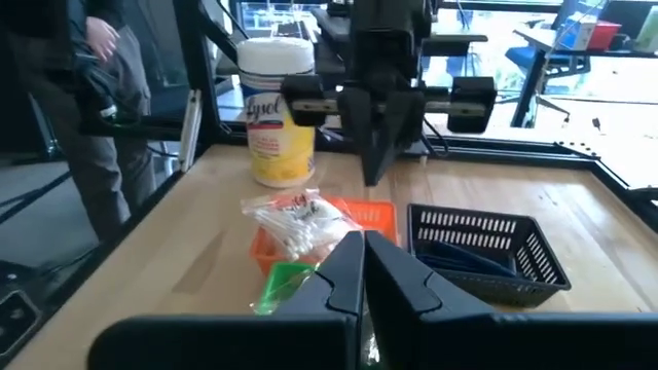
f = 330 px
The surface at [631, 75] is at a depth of 3.030 metres.
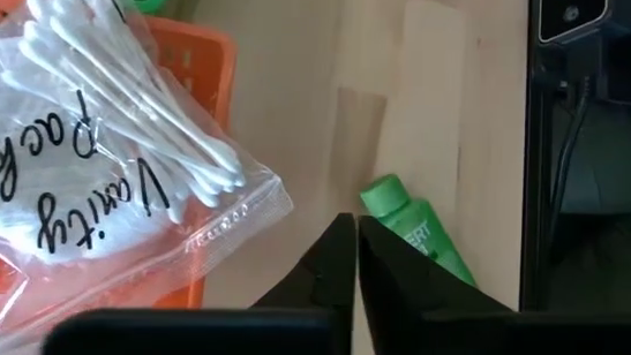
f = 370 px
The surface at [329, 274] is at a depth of 0.070 metres.
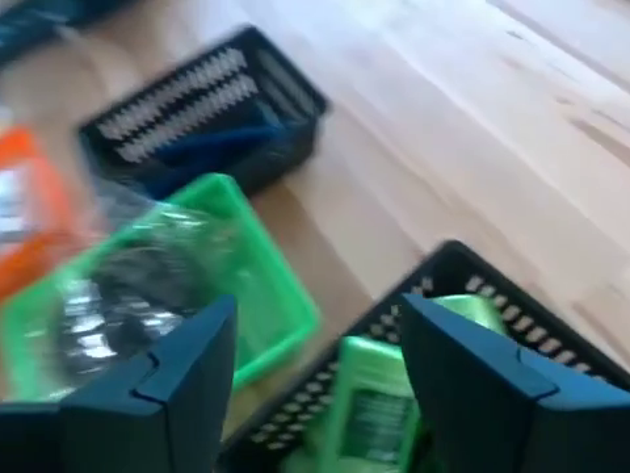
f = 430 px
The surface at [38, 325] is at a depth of 0.236 metres.
